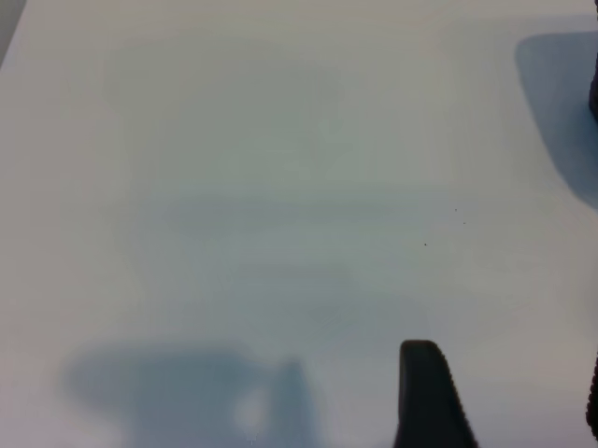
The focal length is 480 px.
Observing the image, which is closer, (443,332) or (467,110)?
(443,332)

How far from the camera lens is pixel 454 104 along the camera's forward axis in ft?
1.214

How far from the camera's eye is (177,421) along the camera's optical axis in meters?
0.251

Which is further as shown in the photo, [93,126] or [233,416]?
[93,126]

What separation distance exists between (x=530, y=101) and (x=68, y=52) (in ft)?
1.196

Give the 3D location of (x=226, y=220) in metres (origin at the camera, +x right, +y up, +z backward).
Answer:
(-0.051, -0.006, -0.314)

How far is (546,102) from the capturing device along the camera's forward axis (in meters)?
0.372

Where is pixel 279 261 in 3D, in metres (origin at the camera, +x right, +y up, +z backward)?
(-0.016, -0.031, -0.300)

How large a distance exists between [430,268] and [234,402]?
13.8 centimetres

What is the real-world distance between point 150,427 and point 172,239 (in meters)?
0.109

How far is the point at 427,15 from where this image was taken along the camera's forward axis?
424mm

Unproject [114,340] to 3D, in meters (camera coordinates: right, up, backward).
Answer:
(-0.107, -0.072, -0.273)

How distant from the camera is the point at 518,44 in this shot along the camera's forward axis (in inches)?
16.01

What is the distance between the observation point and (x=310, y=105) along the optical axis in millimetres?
368

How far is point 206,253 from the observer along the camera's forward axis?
0.302m

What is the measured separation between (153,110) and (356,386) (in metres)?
0.242

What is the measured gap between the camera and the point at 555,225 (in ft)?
1.036

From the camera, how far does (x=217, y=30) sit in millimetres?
408

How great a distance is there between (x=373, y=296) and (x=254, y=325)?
72 millimetres

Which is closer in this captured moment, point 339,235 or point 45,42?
point 339,235

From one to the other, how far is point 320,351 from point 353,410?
0.115 ft
